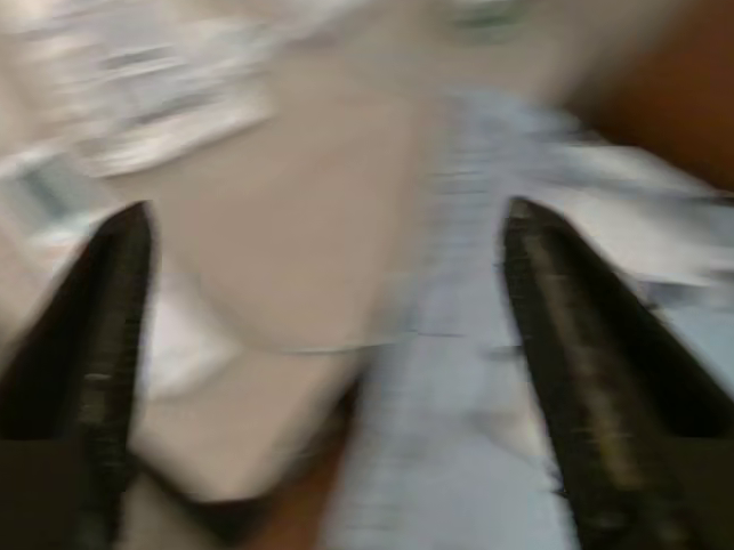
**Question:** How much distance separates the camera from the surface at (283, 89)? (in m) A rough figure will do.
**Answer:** Estimated at 0.54 meters.

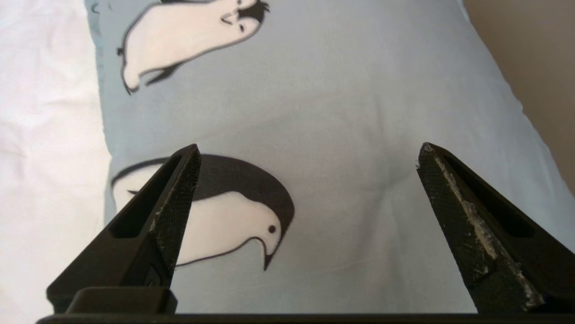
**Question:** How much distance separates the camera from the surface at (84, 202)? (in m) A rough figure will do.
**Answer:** Estimated at 0.32 meters.

